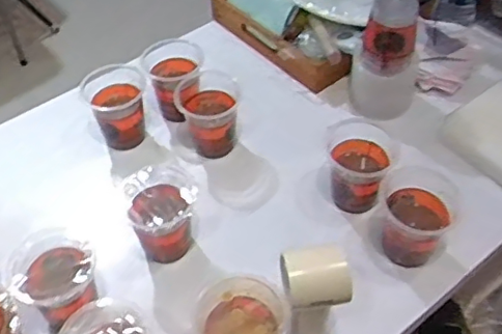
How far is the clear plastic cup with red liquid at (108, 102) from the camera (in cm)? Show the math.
Edge pixels: (116, 63), (117, 151)
Physical size ≈ 12.3 cm
Size in pixels = √((117 − 116)² + (151 − 63)²) = 88 px
Focal length ≈ 610 px
Distance = focal length × physical size ÷ size in pixels = 610 × 12.3 ÷ 88 = 85.3 cm
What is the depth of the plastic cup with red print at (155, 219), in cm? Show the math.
Edge pixels: (159, 163), (159, 263)
Physical size ≈ 12.0 cm
Size in pixels = 263 − 163 = 100 px
Distance = focal length × physical size ÷ size in pixels = 610 × 12.0 ÷ 100 = 73.2 cm
